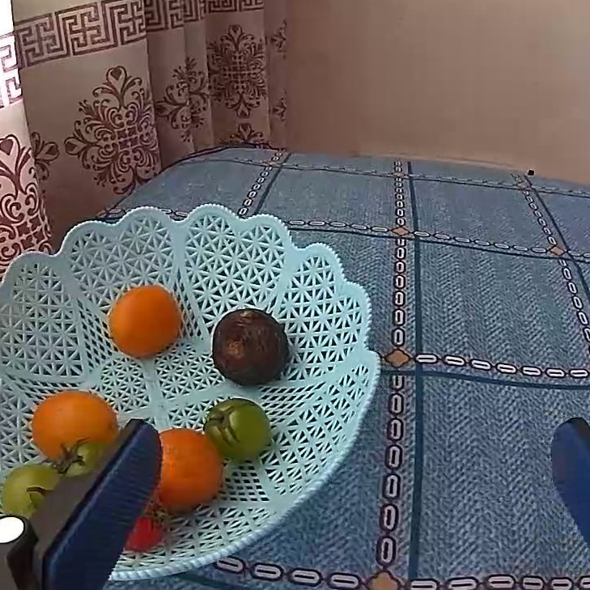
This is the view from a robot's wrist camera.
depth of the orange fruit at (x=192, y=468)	7.0 inches
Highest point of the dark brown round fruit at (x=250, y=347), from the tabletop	1.5 inches
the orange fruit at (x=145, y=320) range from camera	9.8 inches
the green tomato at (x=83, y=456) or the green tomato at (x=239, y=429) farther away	The green tomato at (x=239, y=429)
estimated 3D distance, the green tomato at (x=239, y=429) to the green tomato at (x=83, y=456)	2.7 inches
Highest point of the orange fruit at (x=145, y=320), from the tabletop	1.4 inches
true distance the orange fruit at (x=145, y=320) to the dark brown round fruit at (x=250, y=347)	2.4 inches
